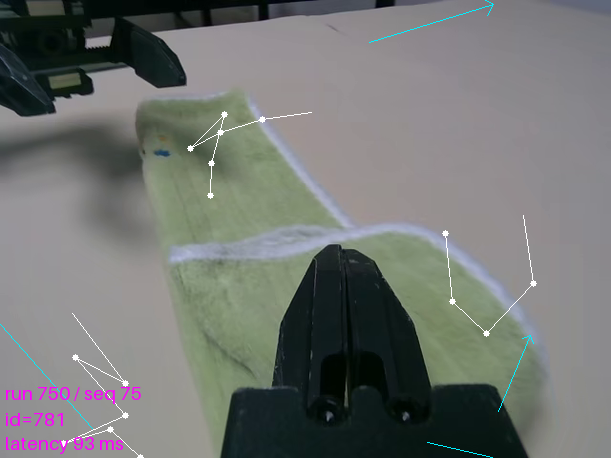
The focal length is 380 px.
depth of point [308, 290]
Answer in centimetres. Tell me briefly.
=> Approximately 10.0 centimeters.
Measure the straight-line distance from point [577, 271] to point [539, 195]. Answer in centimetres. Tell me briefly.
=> About 8.6 centimeters apart.
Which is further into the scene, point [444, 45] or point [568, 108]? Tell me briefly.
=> point [444, 45]
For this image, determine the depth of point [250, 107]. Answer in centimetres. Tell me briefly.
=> Its depth is about 38.1 centimeters.
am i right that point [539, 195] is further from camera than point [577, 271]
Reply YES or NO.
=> YES
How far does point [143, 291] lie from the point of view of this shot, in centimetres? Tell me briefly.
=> 22.4 centimeters.
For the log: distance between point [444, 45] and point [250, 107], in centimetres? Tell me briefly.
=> 38.4 centimeters
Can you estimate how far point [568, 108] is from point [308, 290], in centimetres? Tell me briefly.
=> That's roughly 49.6 centimeters.
